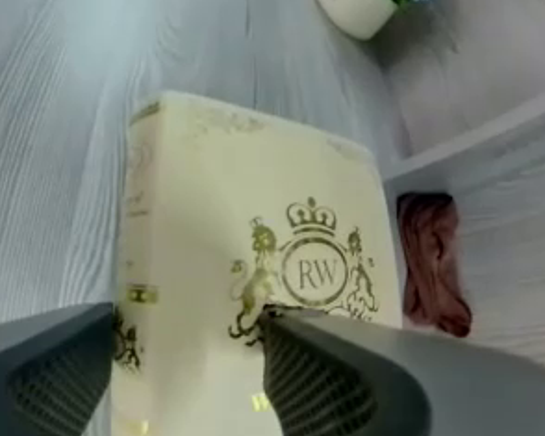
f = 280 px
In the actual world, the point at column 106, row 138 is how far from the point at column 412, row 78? approximately 408 mm
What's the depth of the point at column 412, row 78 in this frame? approximately 371 mm
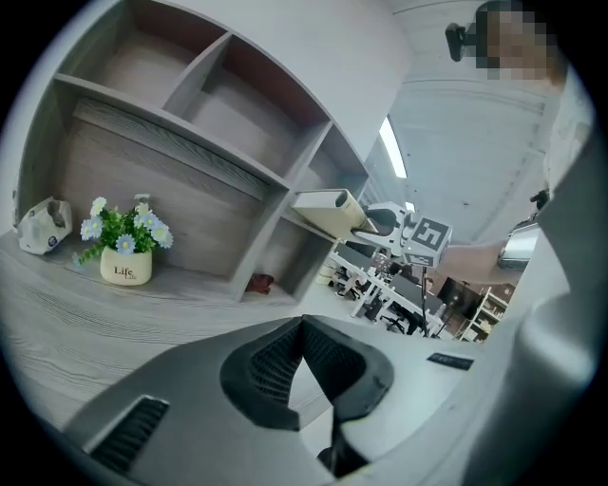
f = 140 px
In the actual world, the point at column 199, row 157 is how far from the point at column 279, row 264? approximately 448 mm
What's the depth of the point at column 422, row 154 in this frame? approximately 1789 mm
